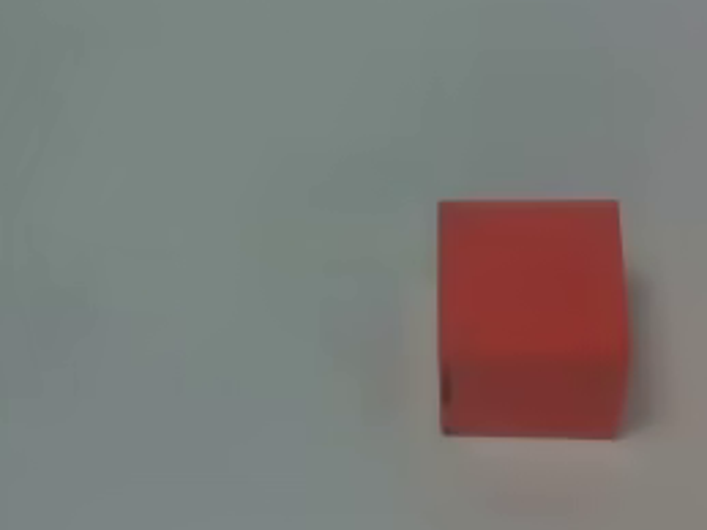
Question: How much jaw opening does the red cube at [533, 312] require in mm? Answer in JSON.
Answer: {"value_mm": 39}

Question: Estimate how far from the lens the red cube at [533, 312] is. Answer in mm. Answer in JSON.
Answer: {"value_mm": 353}

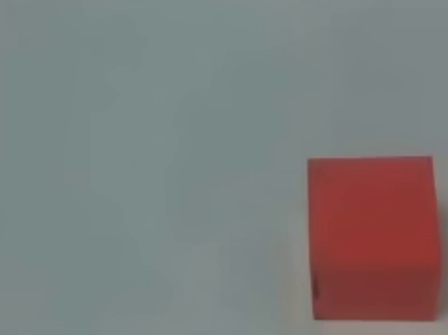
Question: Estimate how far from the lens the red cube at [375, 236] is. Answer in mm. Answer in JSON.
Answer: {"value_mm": 353}

